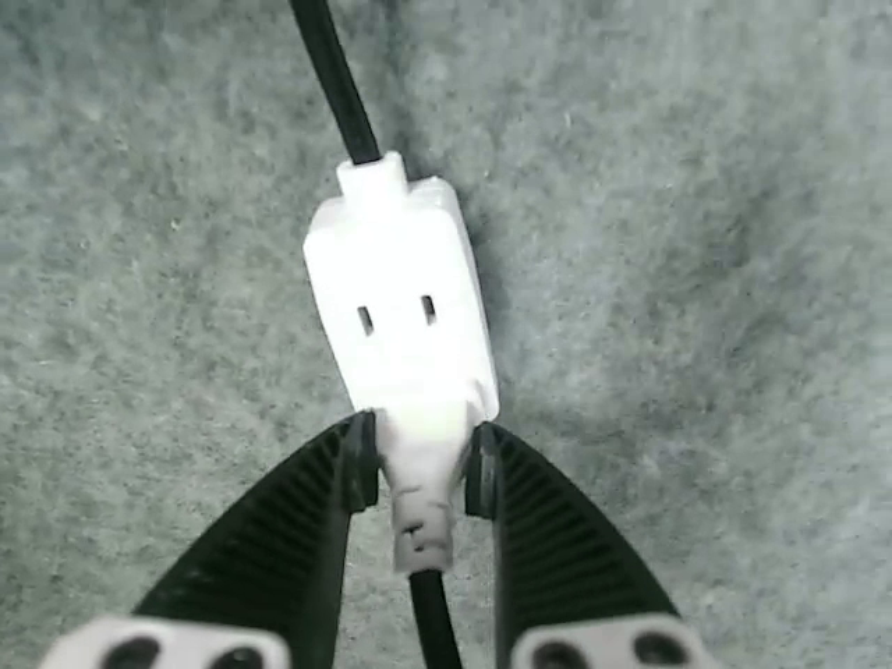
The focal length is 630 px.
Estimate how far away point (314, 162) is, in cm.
11.8
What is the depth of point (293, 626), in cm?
7.9
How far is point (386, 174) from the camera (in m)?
0.10
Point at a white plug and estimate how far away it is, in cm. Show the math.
Pixel: (392, 268)
Edge pixels: (364, 165), (450, 492)
Span in pixels = sqrt((450 - 364)**2 + (492 - 165)**2) = 338 px
Physical span ~ 6.0 cm
Depth = focal length * physical span / span in pixels = 630 * 6.0 / 338 = 11.2 cm
